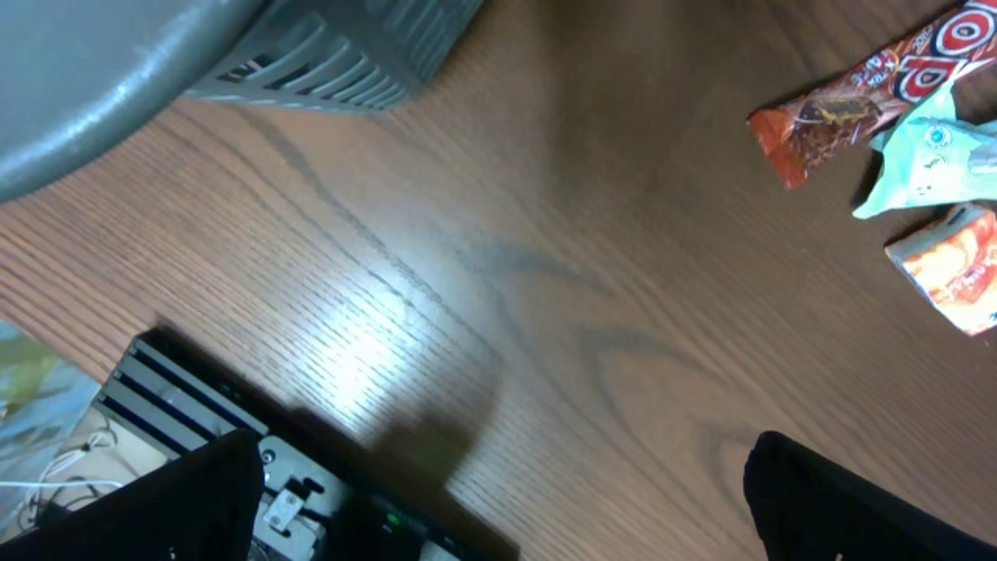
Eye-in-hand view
end effector approach offset of the teal packet at <940, 150>: 21 cm
the teal packet at <940, 150> left or right of hand: right
